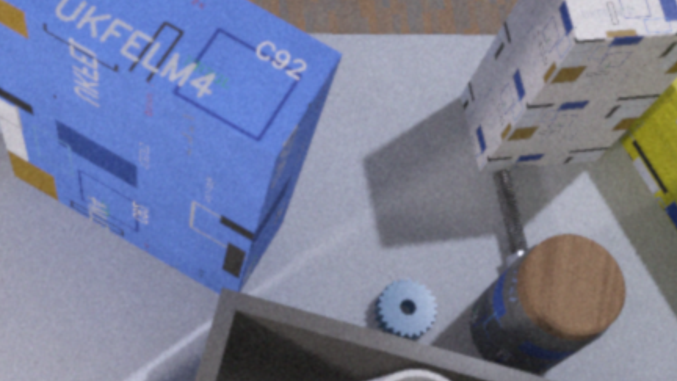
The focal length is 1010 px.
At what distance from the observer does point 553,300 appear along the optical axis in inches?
22.15

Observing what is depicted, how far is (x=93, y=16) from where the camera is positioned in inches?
17.86

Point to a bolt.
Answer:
(510, 214)

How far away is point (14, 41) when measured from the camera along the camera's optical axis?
0.476m

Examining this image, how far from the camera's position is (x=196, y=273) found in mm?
618

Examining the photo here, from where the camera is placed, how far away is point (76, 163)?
0.566m

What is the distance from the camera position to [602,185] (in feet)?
2.343

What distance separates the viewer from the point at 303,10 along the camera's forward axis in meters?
1.839

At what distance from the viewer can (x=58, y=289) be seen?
2.010ft

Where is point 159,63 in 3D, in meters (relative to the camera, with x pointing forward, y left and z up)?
(0.450, 0.079, 0.056)
